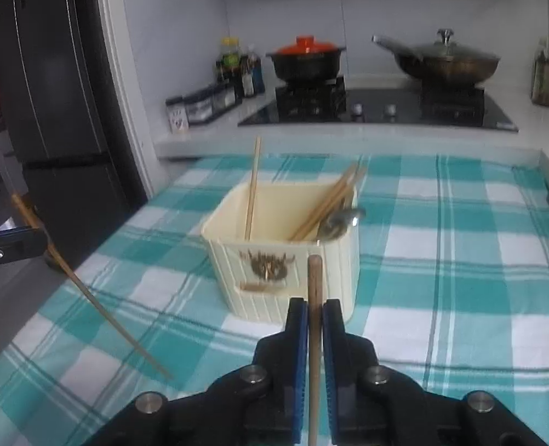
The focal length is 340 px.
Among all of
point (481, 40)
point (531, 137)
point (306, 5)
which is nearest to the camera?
point (531, 137)

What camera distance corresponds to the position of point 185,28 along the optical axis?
98.4 centimetres

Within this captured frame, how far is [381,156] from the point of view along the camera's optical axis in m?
0.716

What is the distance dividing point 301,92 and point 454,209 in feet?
2.080

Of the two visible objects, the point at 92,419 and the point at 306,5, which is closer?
the point at 92,419

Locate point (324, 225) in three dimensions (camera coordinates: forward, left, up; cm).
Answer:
(38.6, -5.7, -0.3)

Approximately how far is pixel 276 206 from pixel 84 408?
365mm

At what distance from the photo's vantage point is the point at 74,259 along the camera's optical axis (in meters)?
1.539

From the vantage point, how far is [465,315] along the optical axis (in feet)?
1.119

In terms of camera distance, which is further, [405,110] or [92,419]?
[405,110]

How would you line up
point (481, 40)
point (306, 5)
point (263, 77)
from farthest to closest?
point (263, 77)
point (306, 5)
point (481, 40)

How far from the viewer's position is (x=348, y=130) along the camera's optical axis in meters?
0.762

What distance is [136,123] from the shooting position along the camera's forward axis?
0.872 metres

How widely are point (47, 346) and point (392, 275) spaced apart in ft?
1.709

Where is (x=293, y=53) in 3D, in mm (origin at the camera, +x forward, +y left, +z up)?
(880, -46, 484)

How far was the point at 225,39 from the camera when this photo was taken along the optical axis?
1149 mm

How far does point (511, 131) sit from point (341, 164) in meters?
0.434

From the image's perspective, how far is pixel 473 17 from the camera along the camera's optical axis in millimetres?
861

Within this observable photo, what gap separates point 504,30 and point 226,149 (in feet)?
3.407

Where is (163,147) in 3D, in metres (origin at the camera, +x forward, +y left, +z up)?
(0.946, 0.334, 0.220)

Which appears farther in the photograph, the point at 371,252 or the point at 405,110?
the point at 405,110

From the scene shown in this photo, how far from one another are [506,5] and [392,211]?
0.973 metres

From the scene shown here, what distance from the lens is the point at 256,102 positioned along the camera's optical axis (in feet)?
3.830
